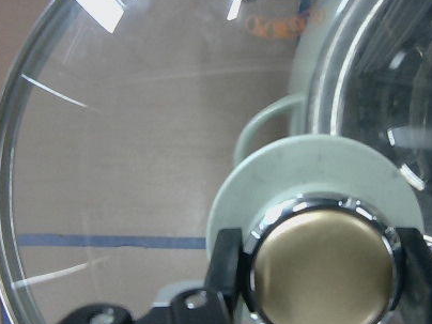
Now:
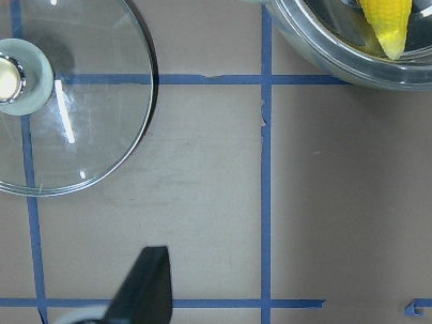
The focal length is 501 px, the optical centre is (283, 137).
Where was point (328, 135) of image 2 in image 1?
hidden
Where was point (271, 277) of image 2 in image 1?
out of view
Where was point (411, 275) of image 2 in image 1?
out of view
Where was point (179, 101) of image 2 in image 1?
[176, 268]
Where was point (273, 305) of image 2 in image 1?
out of view
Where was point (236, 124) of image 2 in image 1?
hidden
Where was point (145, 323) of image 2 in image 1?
on the gripper
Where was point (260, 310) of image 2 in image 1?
out of view
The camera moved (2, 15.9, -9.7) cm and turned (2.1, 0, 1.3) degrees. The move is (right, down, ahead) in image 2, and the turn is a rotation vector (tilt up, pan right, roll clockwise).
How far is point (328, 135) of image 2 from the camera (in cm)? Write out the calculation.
Same point in image 1: hidden, so can't triangulate
Estimated depth ≈ 50.2 cm
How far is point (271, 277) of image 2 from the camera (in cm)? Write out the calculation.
Same point in image 1: out of view, so can't triangulate
Estimated depth ≈ 52.8 cm
